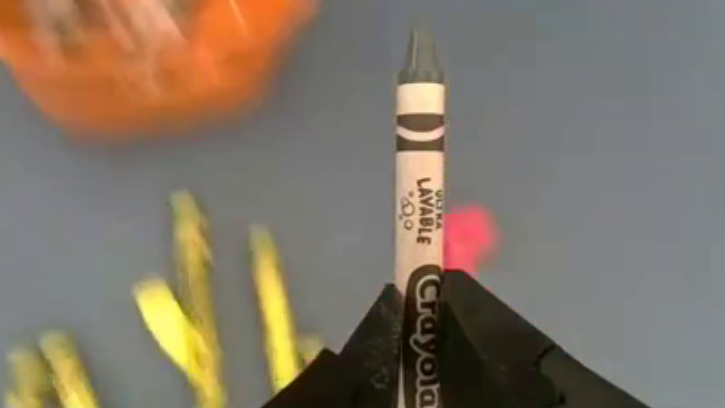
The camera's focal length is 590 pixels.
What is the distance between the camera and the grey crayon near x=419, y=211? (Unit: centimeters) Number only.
9.6
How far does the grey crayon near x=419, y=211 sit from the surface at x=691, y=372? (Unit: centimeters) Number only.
19.3
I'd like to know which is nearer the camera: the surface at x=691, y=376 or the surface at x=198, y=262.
surface at x=198, y=262
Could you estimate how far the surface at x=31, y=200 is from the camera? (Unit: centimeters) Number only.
19.3
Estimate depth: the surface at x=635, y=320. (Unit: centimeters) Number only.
23.6
